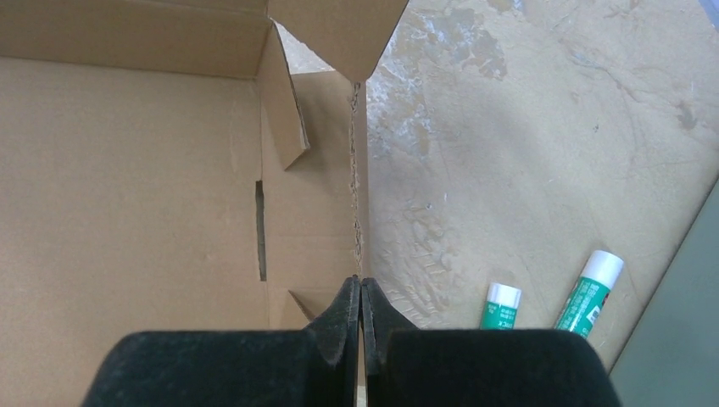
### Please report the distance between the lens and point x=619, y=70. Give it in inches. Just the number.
10.9

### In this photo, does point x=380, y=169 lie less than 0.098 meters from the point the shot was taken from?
nope

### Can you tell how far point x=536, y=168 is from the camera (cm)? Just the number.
25.9

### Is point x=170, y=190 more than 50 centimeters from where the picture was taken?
nope

